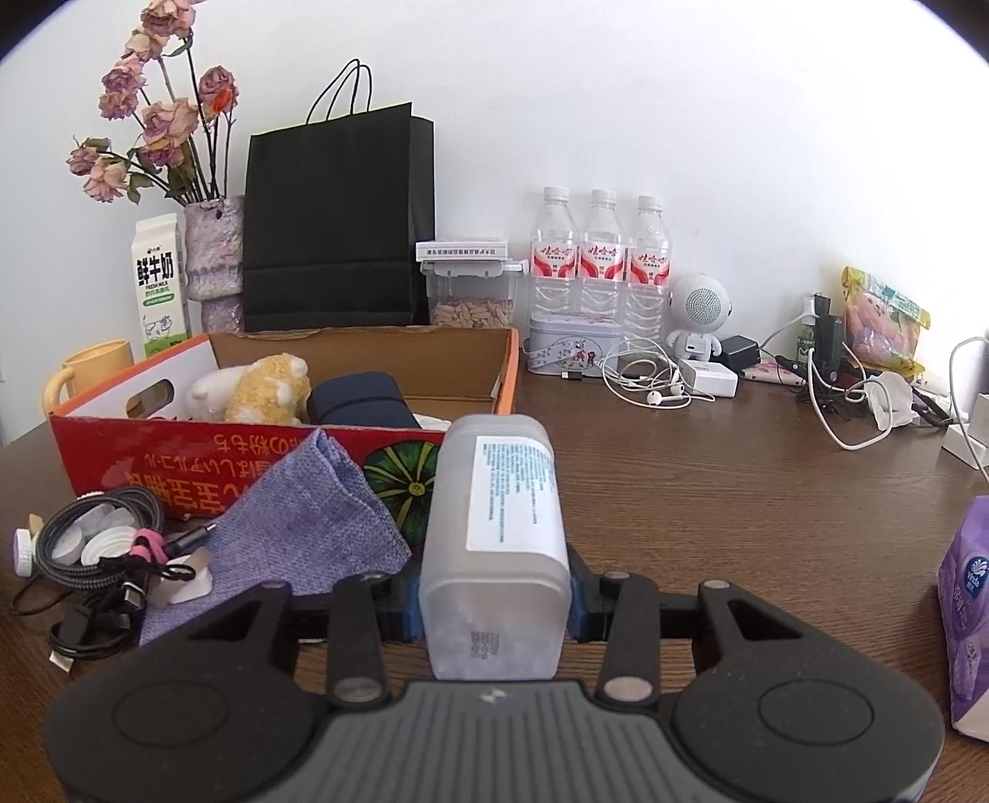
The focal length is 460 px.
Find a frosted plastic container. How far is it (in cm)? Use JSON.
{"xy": [496, 570], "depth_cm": 9.6}
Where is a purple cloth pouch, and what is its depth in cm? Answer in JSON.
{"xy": [310, 525], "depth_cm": 19.6}
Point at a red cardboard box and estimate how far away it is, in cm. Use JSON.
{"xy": [128, 430], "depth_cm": 20.6}
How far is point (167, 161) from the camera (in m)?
0.40
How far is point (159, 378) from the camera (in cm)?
33.7
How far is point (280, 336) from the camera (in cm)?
41.0
